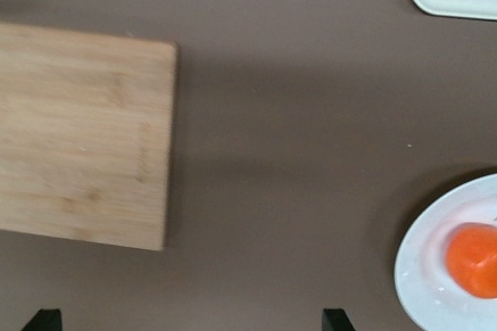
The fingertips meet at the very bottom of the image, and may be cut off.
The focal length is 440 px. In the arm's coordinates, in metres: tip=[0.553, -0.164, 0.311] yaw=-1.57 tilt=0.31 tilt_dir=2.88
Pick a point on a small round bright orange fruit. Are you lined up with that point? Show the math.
Small round bright orange fruit: pixel (483, 259)
Where the gripper would land: (235, 94)
Gap right in the picture ≈ 0.258 m
Gap up in the picture ≈ -0.159 m
Picture right, in the arm's axes = (cos(yaw), sin(yaw)) = (cos(-1.57), sin(-1.57)) = (0.001, -1.000)
Picture up, in the arm's axes = (-sin(yaw), cos(yaw)) = (1.000, 0.001)
Move = gap right × picture right + gap up × picture up = 0.258 × (0.001, -1.000) + (-0.159) × (1.000, 0.001) = (-0.159, -0.258) m
Target = tip + move = (0.553, -0.164) + (-0.159, -0.258) = (0.394, -0.422) m
Distance to move = √((-0.159)² + (-0.258)²) = 0.303 m
Lined up (within 0.02 m)? 0.303 ≥ 0.02, so no
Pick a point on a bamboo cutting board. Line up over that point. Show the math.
Bamboo cutting board: pixel (66, 109)
Where the gripper would land: (235, 94)
Gap right in the picture ≈ -0.177 m
Gap up in the picture ≈ -0.013 m
Picture right, in the arm's axes = (cos(yaw), sin(yaw)) = (cos(-1.57), sin(-1.57)) = (0.001, -1.000)
Picture up, in the arm's axes = (-sin(yaw), cos(yaw)) = (1.000, 0.001)
Move = gap right × picture right + gap up × picture up = -0.177 × (0.001, -1.000) + (-0.013) × (1.000, 0.001) = (-0.013, 0.177) m
Target = tip + move = (0.553, -0.164) + (-0.013, 0.177) = (0.540, 0.013) m
Distance to move = √((-0.013)² + 0.177²) = 0.177 m
Lined up before the move (within 0.02 m)? 0.177 ≥ 0.02, so no
